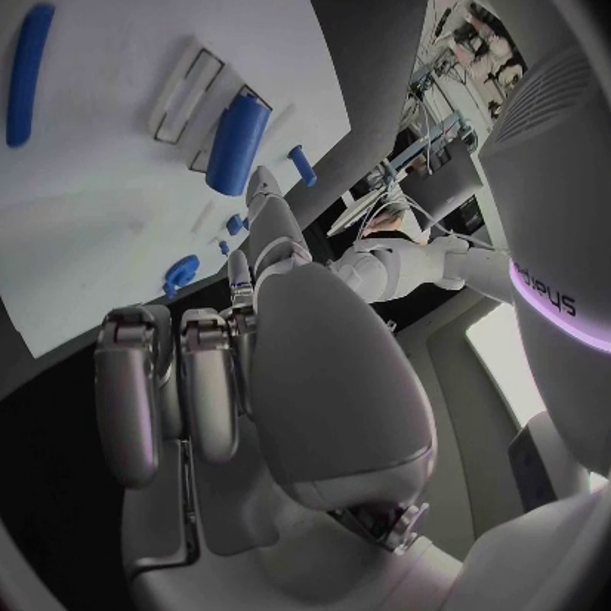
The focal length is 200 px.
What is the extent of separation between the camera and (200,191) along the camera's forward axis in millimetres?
177

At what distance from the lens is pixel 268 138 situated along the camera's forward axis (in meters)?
0.175

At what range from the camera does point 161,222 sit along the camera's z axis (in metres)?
0.169

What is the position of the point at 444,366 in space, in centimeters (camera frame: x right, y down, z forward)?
(148.7, 53.3, 182.5)

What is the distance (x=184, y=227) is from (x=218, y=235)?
0.087 metres

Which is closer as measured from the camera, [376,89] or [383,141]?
[376,89]

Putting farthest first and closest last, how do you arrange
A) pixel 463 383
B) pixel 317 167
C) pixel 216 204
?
pixel 463 383 → pixel 317 167 → pixel 216 204

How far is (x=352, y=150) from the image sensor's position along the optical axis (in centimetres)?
37.0

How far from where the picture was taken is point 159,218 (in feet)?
0.523

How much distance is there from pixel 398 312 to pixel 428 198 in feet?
5.850

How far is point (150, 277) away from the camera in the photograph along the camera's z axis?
0.231 metres

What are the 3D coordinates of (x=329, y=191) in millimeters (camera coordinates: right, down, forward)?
(69, -255, 522)

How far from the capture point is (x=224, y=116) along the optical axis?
0.335 ft

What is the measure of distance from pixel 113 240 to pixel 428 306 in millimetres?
3104

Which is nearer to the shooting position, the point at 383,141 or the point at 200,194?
the point at 200,194

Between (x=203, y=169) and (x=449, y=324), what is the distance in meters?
2.728

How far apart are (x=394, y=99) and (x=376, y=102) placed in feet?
0.181

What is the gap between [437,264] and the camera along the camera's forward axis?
41.4 centimetres

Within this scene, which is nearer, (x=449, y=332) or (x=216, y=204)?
(x=216, y=204)

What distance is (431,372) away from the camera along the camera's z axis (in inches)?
75.76

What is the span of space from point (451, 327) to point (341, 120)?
252.6cm

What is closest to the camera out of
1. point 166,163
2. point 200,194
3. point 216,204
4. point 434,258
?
point 166,163

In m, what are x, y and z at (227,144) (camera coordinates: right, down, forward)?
(-0.053, -0.089, 0.112)
